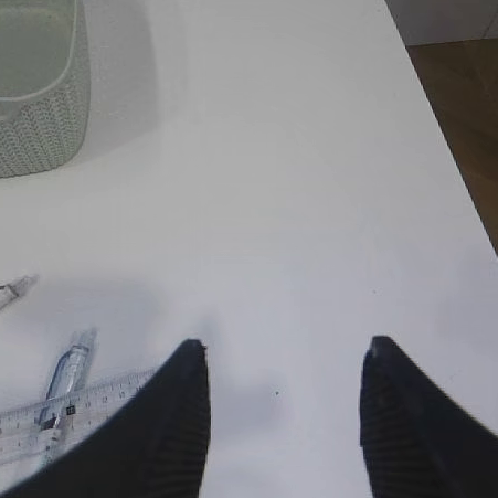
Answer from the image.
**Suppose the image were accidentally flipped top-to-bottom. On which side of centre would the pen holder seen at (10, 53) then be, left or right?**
left

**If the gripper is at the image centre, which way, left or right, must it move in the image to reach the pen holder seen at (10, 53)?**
left

